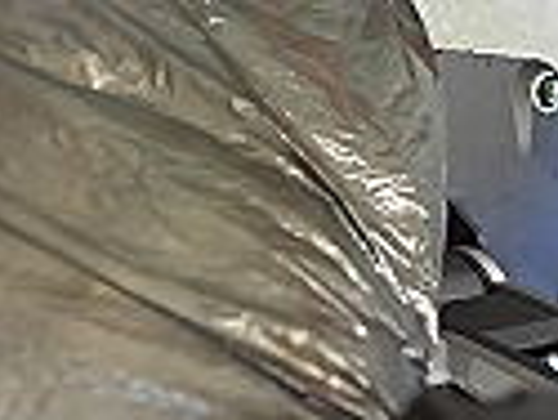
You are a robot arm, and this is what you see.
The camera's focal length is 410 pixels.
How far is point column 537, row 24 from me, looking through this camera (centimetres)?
90.6 centimetres.

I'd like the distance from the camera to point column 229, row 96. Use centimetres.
15.8 centimetres.

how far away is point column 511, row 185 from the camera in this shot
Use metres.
0.526 metres.

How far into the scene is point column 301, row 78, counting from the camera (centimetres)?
14.1 centimetres.

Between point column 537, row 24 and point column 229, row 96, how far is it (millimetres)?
1039 millimetres.

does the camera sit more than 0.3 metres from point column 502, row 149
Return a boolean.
True

